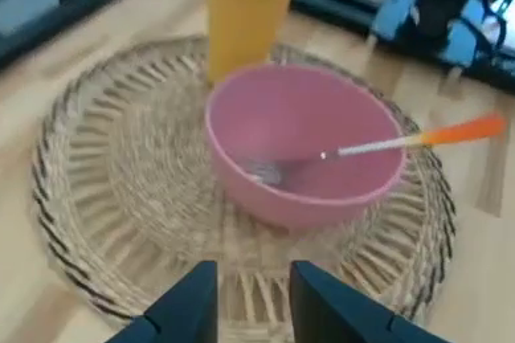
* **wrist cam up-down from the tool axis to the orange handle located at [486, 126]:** 0.8 cm up
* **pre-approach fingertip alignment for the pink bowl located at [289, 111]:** 5.3 cm to the right; 0.5 cm up
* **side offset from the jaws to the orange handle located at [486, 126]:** 17.7 cm to the right
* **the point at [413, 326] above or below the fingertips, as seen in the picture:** below
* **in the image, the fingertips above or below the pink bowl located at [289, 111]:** below
